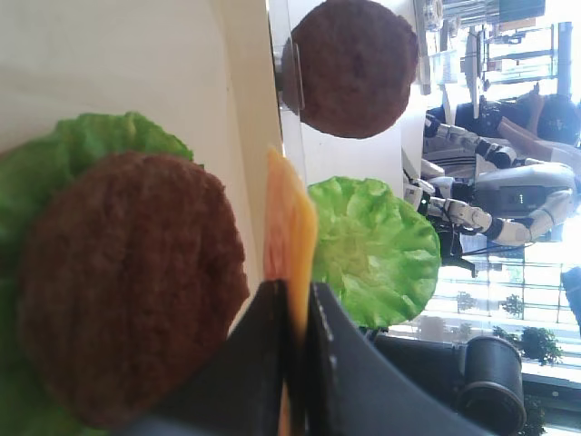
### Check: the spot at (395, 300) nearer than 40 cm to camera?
Yes

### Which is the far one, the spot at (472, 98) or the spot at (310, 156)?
The spot at (472, 98)

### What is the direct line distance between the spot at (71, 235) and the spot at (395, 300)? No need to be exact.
Around 25 cm

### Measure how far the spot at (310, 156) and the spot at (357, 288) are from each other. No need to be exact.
Around 11 cm

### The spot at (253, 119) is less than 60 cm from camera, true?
Yes

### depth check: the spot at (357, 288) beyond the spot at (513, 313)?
No

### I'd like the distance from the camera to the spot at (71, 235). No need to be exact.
Around 12 cm

